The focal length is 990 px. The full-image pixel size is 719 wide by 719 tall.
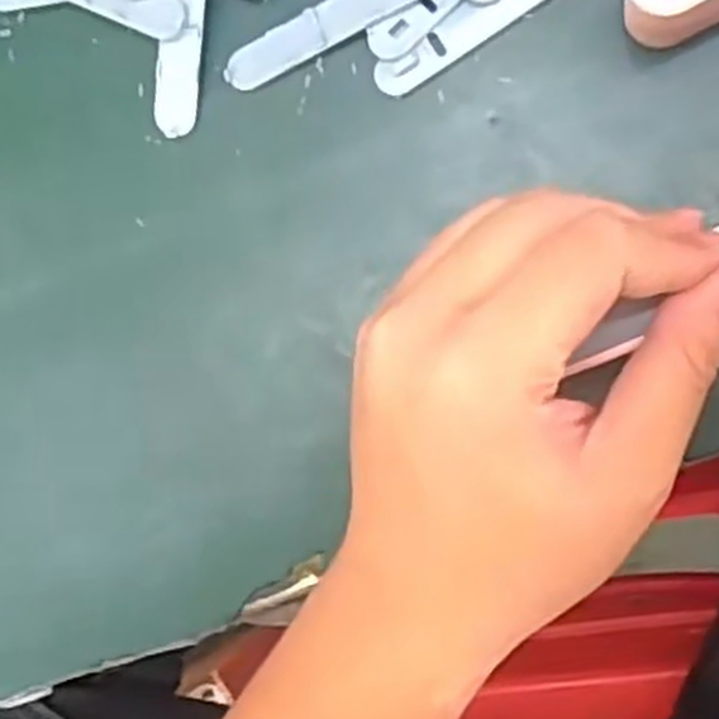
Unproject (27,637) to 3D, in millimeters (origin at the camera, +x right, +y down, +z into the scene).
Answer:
(-117, 98, 356)

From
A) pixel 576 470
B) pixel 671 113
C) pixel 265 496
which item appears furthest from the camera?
pixel 265 496

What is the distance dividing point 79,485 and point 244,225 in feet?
0.358

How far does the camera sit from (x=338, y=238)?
0.330 metres

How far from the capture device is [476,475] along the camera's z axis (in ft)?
0.778

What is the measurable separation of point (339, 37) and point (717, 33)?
121 mm

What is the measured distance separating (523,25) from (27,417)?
0.716ft

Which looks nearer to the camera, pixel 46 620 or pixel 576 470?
pixel 576 470

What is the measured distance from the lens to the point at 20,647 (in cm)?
35.6

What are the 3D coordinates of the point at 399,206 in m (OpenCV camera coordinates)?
(0.013, -0.051, 0.326)

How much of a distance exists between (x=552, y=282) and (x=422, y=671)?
10.6cm

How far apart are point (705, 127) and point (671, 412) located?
105 mm

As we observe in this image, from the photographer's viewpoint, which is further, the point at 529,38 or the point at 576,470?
the point at 529,38

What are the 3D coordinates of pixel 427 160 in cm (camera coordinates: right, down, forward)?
(2.2, -6.6, 32.3)

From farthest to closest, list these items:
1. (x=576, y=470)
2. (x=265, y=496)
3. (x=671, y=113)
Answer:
1. (x=265, y=496)
2. (x=671, y=113)
3. (x=576, y=470)

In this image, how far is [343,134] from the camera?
0.330 metres

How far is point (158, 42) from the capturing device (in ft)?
1.093

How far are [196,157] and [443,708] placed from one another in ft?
0.642

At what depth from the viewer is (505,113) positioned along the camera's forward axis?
0.319m

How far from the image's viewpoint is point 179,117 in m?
0.339

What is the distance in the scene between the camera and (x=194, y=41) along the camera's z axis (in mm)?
332

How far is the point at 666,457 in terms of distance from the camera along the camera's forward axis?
254 mm
